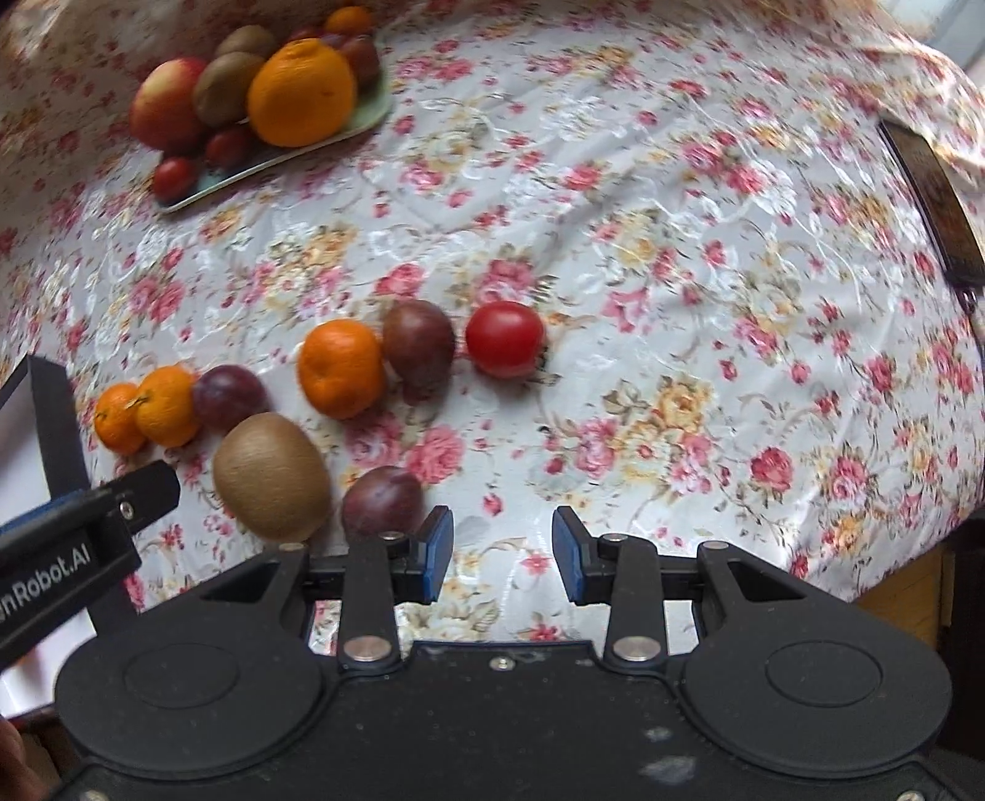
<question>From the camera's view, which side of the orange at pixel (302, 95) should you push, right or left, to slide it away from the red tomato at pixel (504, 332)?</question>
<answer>right</answer>
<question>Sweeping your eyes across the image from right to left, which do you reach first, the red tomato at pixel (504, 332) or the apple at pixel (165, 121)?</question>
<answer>the red tomato</answer>
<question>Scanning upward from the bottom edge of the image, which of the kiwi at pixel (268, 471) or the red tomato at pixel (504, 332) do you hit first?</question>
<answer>the kiwi</answer>
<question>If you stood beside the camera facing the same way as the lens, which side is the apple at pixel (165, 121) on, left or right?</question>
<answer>left</answer>
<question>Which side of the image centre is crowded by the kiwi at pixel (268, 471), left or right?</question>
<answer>left</answer>
